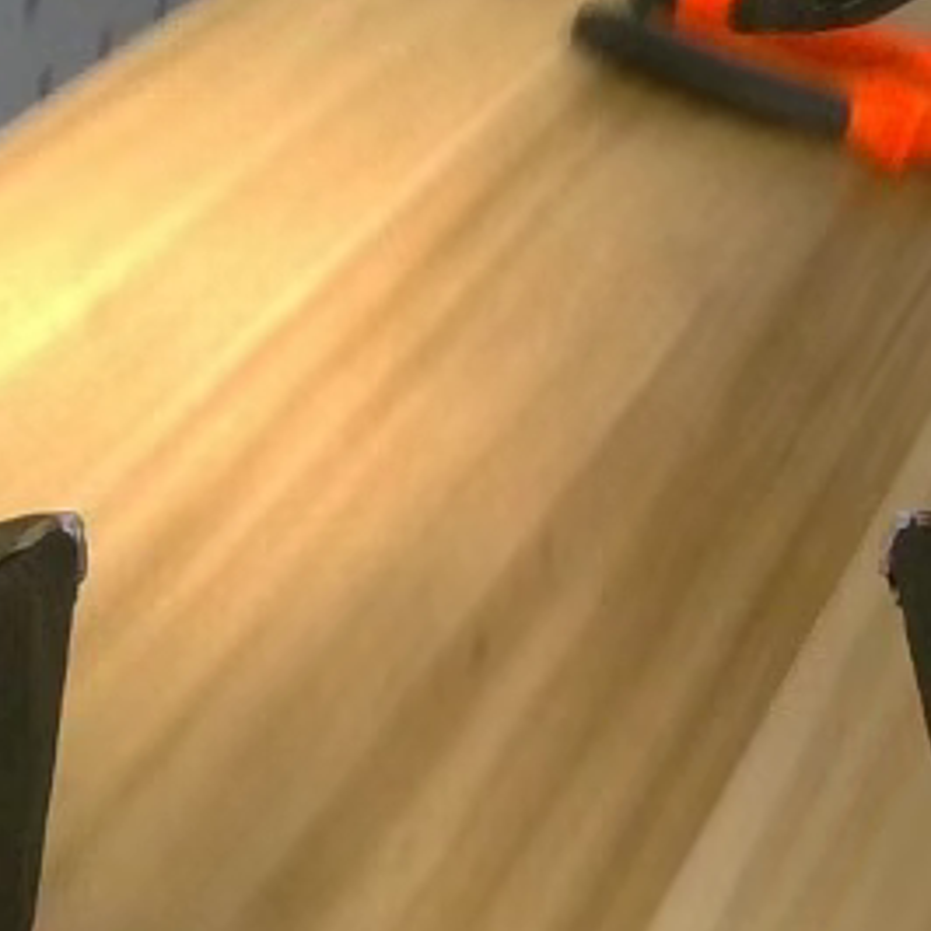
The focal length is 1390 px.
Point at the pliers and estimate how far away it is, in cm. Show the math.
Location: (887, 89)
Opposite edges: (851, 149), (891, 29)
Apparent size = √((891 − 851)² + (149 − 29)²) = 126 px
True size ≈ 3.2 cm
Distance from the camera = focal length × true size / apparent size = 1390 × 3.2 / 126 = 35.3 cm
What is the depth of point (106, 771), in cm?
25.6
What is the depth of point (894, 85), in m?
0.365
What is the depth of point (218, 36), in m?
0.404
